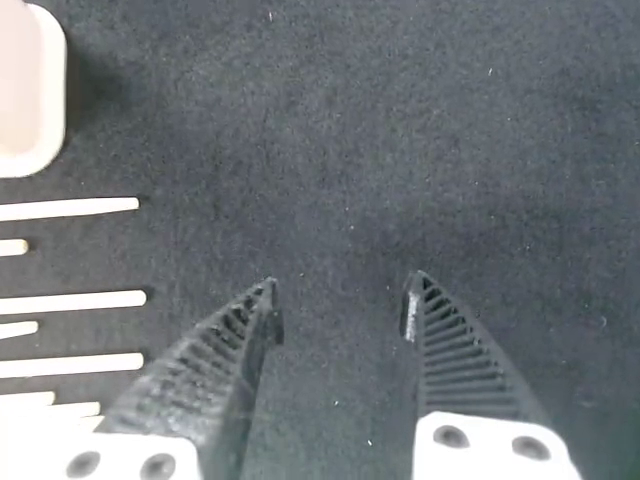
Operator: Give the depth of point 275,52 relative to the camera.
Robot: Approximately 18.6 centimetres.
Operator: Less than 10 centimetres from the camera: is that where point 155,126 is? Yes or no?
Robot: No.
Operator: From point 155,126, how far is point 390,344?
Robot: Approximately 12.6 centimetres.
